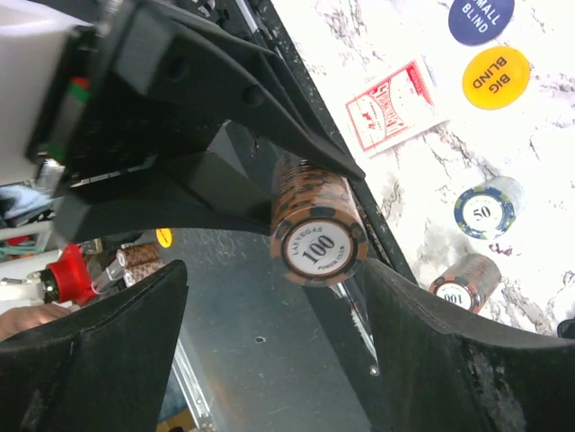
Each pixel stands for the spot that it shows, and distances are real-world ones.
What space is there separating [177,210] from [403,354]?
10.4 cm

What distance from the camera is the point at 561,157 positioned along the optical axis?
27.2 cm

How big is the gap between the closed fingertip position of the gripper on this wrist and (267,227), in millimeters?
32

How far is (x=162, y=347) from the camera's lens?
0.113 m

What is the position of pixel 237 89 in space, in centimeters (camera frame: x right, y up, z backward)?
(-1.8, 4.4, -12.1)

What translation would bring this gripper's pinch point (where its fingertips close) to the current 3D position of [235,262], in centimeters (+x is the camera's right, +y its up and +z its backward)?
(-7.9, -4.9, -40.3)

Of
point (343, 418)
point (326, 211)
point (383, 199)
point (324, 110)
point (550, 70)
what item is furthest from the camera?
point (343, 418)

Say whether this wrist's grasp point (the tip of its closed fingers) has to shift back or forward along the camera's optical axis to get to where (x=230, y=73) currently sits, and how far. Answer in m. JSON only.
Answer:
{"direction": "back", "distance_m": 0.034}

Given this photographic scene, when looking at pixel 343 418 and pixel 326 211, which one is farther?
pixel 343 418

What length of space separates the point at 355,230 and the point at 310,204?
2.1cm

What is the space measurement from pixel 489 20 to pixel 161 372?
336 millimetres

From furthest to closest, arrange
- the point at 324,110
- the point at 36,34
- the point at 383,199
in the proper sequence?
the point at 324,110, the point at 383,199, the point at 36,34

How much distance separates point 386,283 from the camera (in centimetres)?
10.9

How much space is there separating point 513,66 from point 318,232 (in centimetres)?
24.9

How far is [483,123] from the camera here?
300mm

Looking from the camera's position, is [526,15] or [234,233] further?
[234,233]

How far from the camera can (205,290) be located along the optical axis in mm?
623

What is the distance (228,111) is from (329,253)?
6.8cm

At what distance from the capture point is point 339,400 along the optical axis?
1.549 ft

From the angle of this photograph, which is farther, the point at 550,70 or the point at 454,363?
the point at 550,70

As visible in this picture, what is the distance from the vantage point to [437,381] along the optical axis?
72 millimetres

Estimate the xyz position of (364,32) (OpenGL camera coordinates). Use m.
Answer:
(0.074, 0.186, -0.350)

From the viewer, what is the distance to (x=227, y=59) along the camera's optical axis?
11.2 cm

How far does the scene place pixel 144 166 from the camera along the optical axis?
15.6 cm

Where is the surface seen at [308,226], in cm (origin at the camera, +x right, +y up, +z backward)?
(0.7, -0.3, -13.9)

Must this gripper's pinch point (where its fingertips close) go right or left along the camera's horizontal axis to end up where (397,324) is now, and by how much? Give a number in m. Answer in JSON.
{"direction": "right", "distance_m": 0.036}

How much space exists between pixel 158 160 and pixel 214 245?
1.401ft
